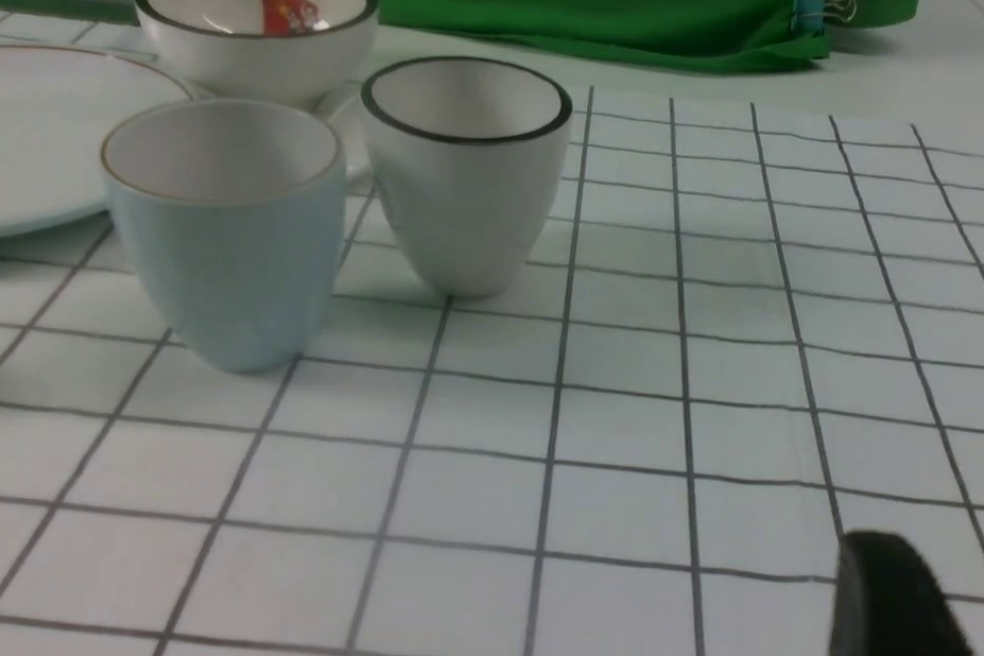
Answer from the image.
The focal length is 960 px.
How do I get the green cloth at (x=673, y=9) to the location of the cup at (x=224, y=165)? Answer in camera directions: left/right, up/down, forward/back. Answer in cm. left 17.6cm / down 15.0cm / back 26.2cm
In the picture, would the green cloth at (x=673, y=9) be moved right or left to get to the bowl at (x=299, y=37)? left
Is the bowl at (x=299, y=37) located up or down from the cup, as seen in the picture? up
